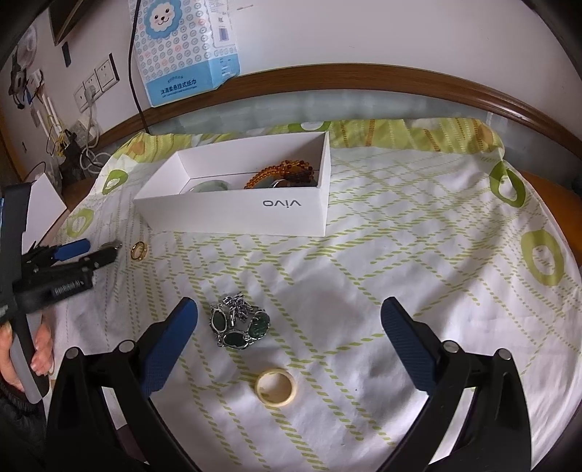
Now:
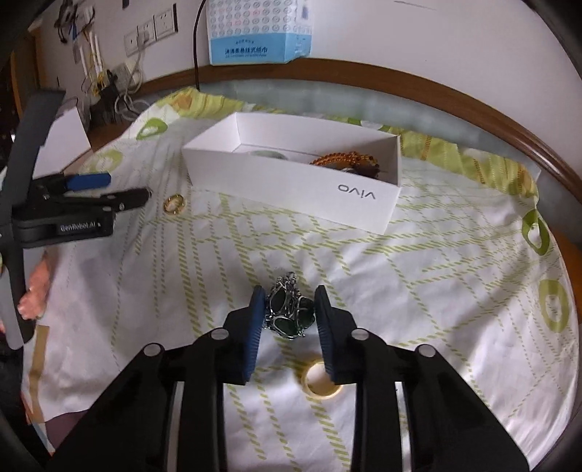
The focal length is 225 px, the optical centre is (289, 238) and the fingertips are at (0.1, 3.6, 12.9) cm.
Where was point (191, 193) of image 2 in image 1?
[151, 237]
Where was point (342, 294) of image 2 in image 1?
[285, 304]
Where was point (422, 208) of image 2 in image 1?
[368, 197]
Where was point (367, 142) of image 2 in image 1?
[300, 147]
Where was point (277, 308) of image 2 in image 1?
[221, 327]
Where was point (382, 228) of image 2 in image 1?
[321, 230]
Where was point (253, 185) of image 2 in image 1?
[196, 220]
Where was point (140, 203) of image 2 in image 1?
[110, 259]
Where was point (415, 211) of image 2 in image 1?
[360, 202]
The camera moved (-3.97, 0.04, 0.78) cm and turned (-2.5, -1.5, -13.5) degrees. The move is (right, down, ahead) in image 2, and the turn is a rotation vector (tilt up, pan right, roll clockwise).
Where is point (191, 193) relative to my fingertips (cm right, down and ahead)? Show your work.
In image 1: (151, 237)
Lens distortion: too large to triangulate
Depth ≈ 20.1 cm
Right of the camera ≈ -9.6 cm
Down from the camera ≈ -4.4 cm
From the fingertips = (right, down, depth) - fingertips = (-9.6, -4.4, 20.1) - (0.1, 3.6, 12.9) = (-9.7, -8.0, 7.2) cm
Between the fingers? no
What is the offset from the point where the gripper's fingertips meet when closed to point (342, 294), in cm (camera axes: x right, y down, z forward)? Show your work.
In image 1: (285, 304)
Lens distortion: small
Corrected for the turn = (285, 304) rotated by (2.5, 1.5, 13.5) degrees = (277, 291)
Shift in x = 277 - 342 = -65 px
Pixels from centre = 277 - 289 = -12 px
Depth = (focal length · move right - pixels from centre · move ahead) / shift = (225 · (-3.97) - (-12) · 0.78) / (-65) = (-893.25 - (-9.36)) / (-65) = -883.89 / (-65) = 13.6 cm
Right of the camera ≈ 3.3 cm
Down from the camera ≈ 3.6 cm
From the fingertips = (right, down, depth) - fingertips = (3.3, 3.6, 13.6) - (0.1, 3.6, 12.9) = (3.2, 0.0, 0.7) cm
Between the fingers? maybe
